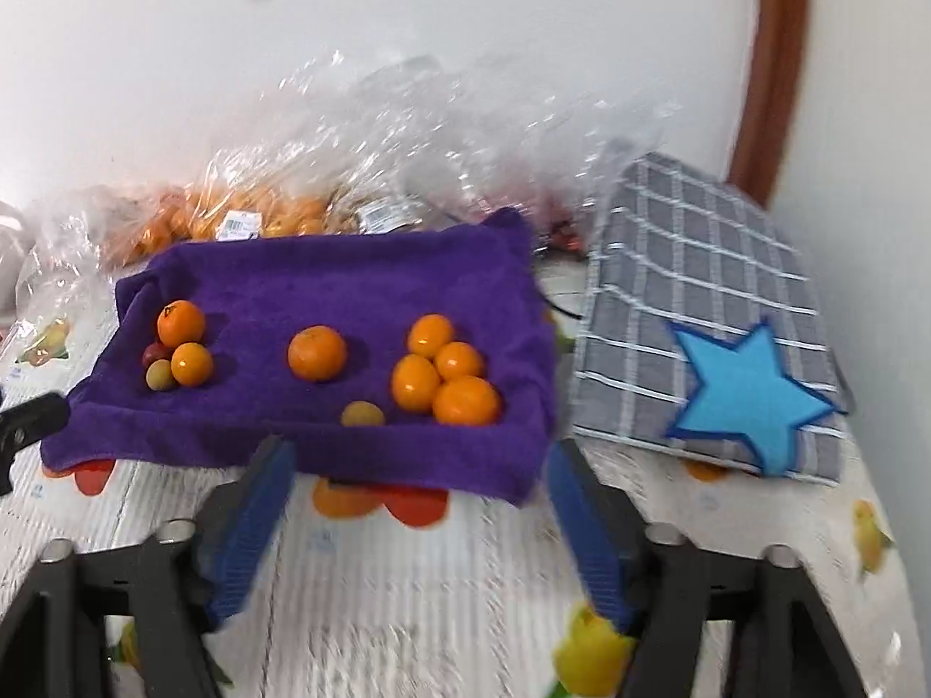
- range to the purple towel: 397 millimetres
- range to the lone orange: 302 millimetres
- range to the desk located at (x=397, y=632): 195 millimetres
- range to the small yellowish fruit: 273 millimetres
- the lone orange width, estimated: 43 millimetres
